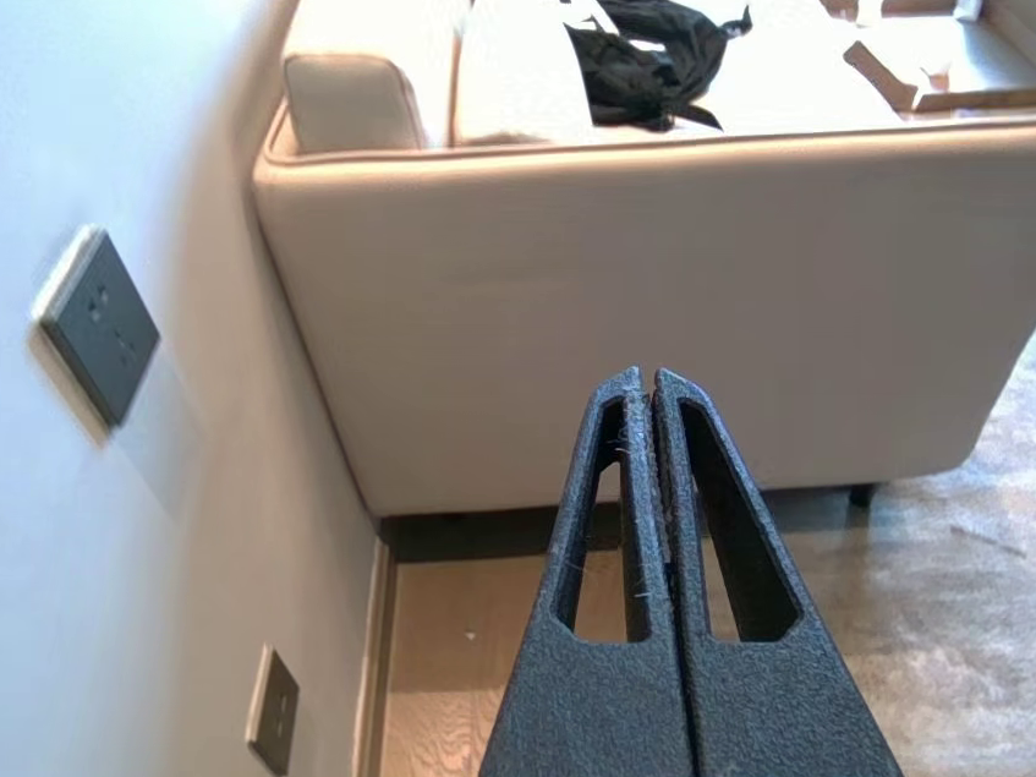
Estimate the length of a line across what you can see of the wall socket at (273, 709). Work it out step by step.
True span ≈ 8.8 cm
Endpoints: (265, 763), (281, 660)
Span in the image = √((281 - 265)² + (763 - 660)²) = 104 px
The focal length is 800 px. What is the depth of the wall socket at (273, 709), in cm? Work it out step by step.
Depth = focal length × true span / span in the image = 800 × 8.8 / 104 = 67.7 cm
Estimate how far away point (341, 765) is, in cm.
91.4
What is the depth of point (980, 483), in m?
1.31
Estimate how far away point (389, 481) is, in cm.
104.1
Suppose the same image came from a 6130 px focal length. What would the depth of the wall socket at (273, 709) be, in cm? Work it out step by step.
Depth = focal length × true span / span in the image = 6130 × 8.8 / 104 = 518.7 cm
